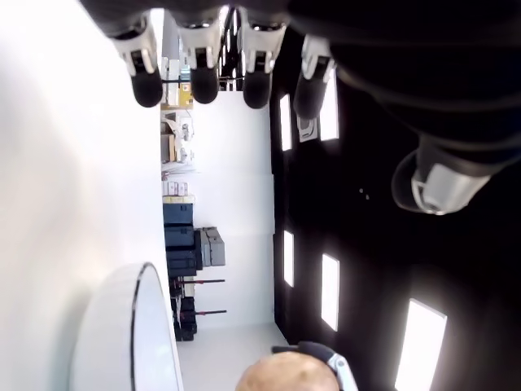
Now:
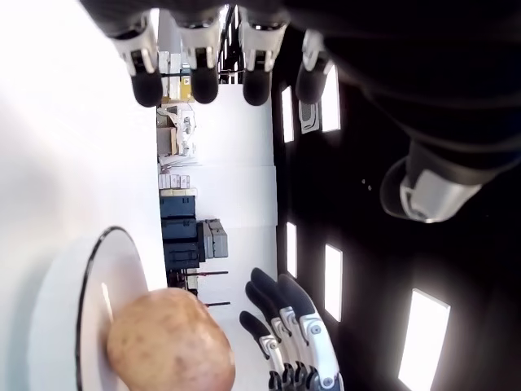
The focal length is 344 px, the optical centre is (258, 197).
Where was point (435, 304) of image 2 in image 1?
[432, 314]
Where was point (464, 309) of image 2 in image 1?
[461, 317]
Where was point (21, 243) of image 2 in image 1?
[52, 283]
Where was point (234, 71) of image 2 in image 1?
[233, 78]
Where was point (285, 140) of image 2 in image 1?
[283, 148]
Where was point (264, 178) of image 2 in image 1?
[262, 187]
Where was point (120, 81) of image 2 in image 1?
[132, 97]
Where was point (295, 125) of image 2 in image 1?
[293, 134]
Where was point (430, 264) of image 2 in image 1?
[427, 273]
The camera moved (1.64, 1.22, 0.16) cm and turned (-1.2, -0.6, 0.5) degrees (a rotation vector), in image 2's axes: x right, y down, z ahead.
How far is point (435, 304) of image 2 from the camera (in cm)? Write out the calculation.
In image 1: (432, 314)
Lens distortion: too large to triangulate
Estimated depth ≈ 203.2 cm
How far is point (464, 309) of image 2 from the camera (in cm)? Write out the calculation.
In image 1: (461, 317)
Lens distortion: too large to triangulate
Estimated depth ≈ 184.7 cm
